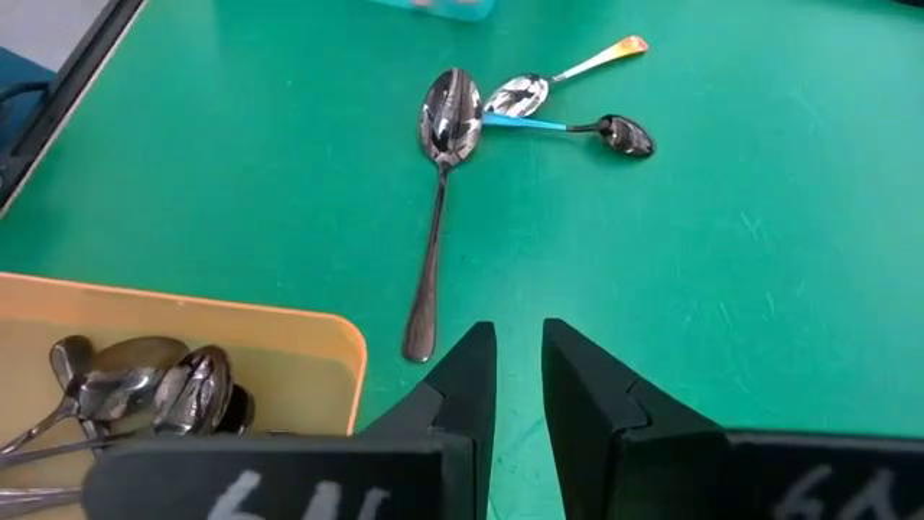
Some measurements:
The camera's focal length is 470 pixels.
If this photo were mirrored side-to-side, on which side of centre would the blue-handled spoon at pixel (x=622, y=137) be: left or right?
left
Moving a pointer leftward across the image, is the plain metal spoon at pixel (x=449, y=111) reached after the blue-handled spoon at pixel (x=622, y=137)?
yes
